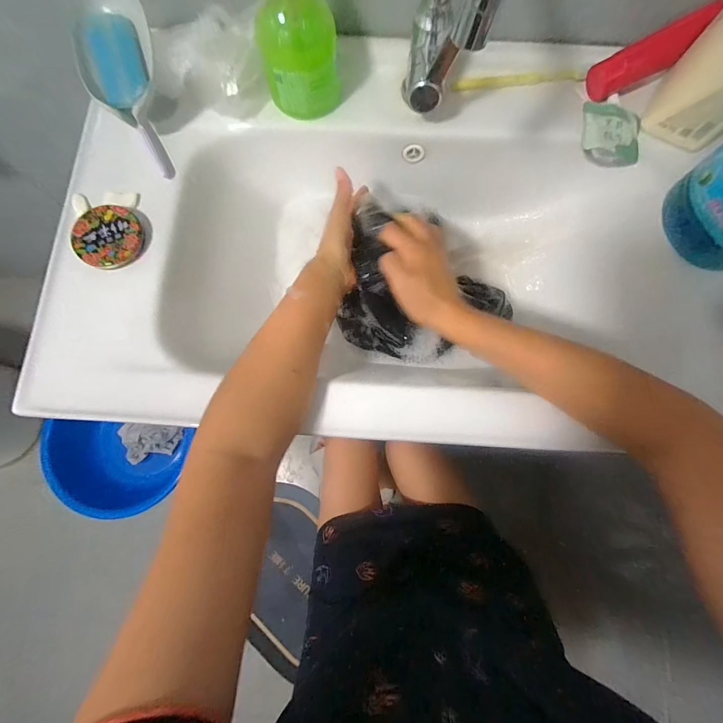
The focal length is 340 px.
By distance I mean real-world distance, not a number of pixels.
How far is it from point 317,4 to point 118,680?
21.10 inches

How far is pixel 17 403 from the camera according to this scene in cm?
33.9

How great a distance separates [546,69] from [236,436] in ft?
1.787

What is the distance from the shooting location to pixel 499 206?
48.9 centimetres

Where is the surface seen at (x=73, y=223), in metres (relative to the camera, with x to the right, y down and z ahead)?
(-0.317, -0.152, 0.375)

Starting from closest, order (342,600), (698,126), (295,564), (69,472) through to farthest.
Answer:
(698,126) → (342,600) → (69,472) → (295,564)

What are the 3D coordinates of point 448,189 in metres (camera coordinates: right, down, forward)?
(0.124, -0.244, 0.484)

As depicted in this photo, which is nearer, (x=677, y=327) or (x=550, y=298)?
(x=677, y=327)

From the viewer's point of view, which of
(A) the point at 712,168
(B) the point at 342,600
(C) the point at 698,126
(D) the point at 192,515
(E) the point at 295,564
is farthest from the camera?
(E) the point at 295,564

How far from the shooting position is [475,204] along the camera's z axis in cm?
49.5

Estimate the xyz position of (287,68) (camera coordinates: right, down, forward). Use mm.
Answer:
(-78, -308, 358)

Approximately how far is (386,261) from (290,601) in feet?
3.363

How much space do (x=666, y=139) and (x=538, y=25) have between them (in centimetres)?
19.8

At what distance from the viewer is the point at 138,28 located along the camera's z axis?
35.1cm

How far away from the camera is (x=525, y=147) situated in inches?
16.64

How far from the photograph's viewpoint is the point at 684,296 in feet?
1.261

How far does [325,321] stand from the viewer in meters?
0.353

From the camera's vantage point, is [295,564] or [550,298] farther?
[295,564]

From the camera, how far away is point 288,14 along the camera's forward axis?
0.332 meters

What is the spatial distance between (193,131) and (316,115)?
149 millimetres

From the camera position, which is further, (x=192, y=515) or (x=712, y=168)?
(x=712, y=168)

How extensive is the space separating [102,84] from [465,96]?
16.06 inches

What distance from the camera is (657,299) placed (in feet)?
1.308
